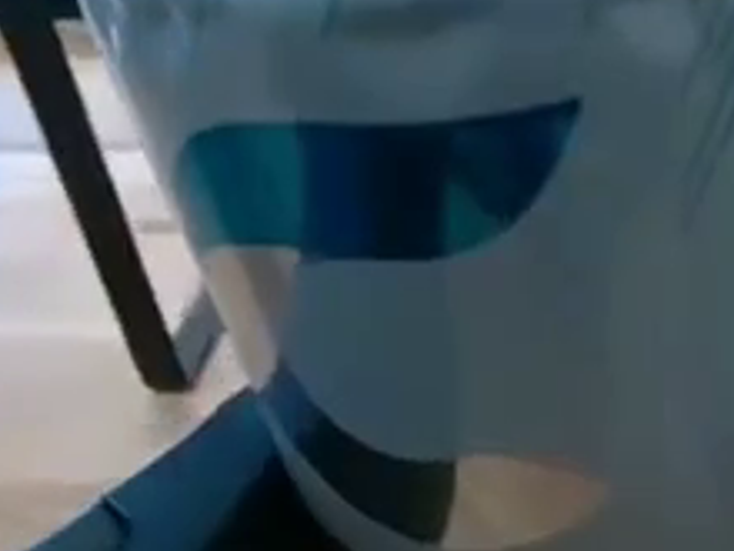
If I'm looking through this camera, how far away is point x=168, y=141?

2.7in

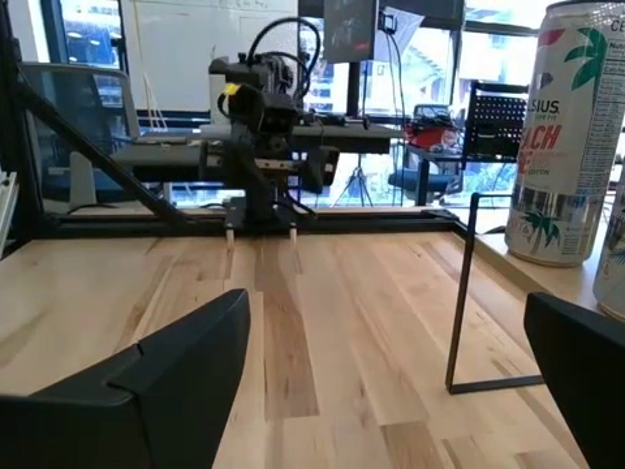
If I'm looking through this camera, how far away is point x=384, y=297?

21.4in

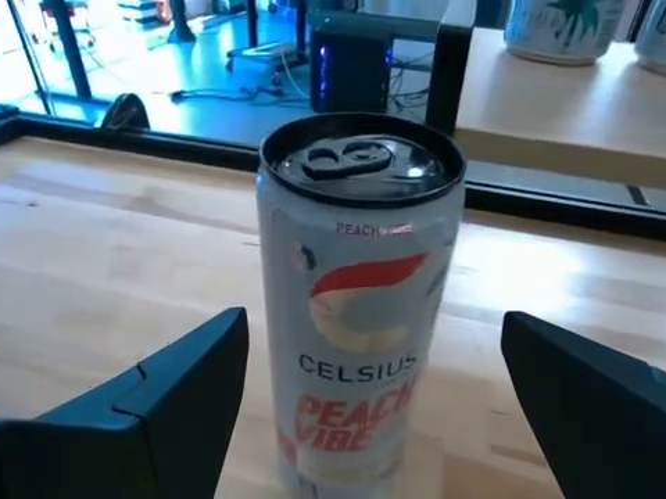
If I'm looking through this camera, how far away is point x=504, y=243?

14.1in

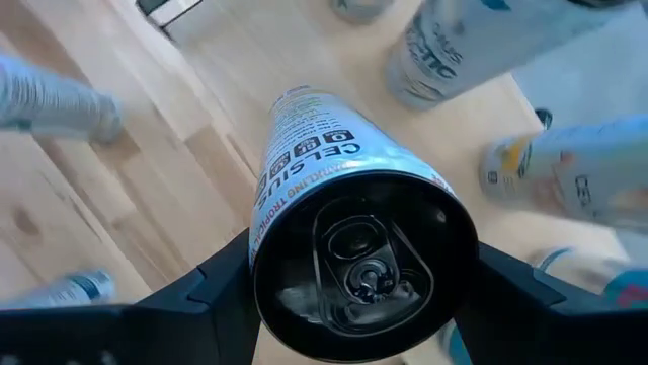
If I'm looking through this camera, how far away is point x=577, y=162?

6.2in

